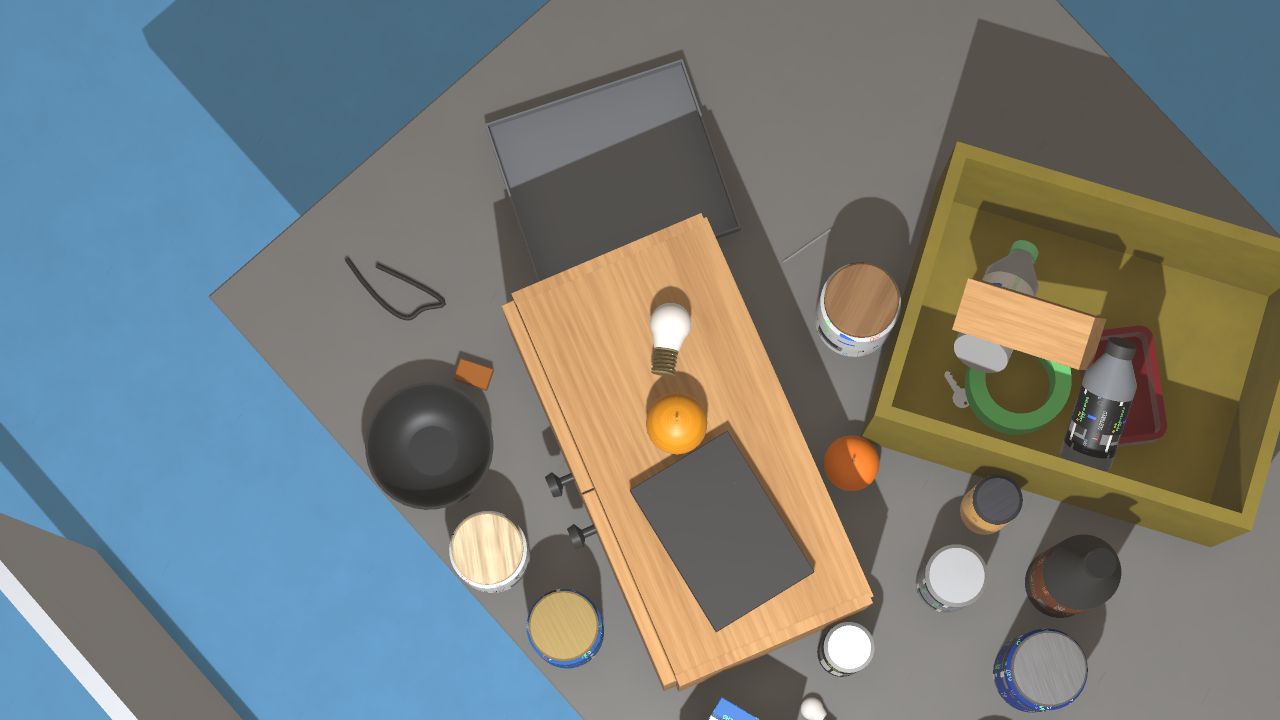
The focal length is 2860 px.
Find the depth of the block at (1029, 324). (Unit: metres) Roughly is fine. Return JSON.
=> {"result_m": 2.9}
Estimate depth: the can at (991, 504). (Unit: metres) Roughly is fine. Return JSON.
=> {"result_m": 3.0}
distance from the can at (991, 504) to the block at (1029, 324), in metres? Roughly is fine. Return JSON.
=> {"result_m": 0.2}
Which is nearer to the camera, would you say: the bulb at (668, 336) or pixel (71, 514)? Return JSON.
=> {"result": "bulb at (668, 336)"}
Compute the depth of pixel (651, 103) in camera coordinates. (Unit: metres) Roughly is fine. Return JSON.
=> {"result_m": 3.2}
How far back is pixel (1263, 206) relative to pixel (622, 68), as seen by the camera, in metres? Roughly is fine. Return JSON.
=> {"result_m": 0.7}
